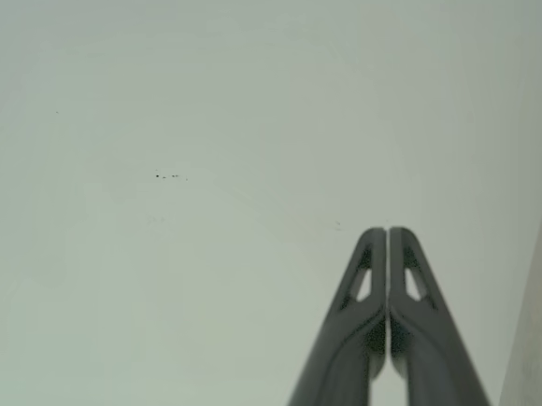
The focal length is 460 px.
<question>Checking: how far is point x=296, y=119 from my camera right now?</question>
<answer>0.628 m.</answer>
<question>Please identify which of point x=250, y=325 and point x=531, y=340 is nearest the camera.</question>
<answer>Point x=531, y=340.</answer>
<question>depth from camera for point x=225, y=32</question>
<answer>0.592 m.</answer>
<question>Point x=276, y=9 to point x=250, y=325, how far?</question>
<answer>0.573 m.</answer>
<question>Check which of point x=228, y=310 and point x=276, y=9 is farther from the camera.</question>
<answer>Point x=228, y=310.</answer>
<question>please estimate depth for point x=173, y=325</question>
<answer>0.941 m.</answer>
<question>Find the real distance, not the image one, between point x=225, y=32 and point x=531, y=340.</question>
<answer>0.503 m.</answer>
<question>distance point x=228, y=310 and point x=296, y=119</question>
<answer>0.418 m.</answer>
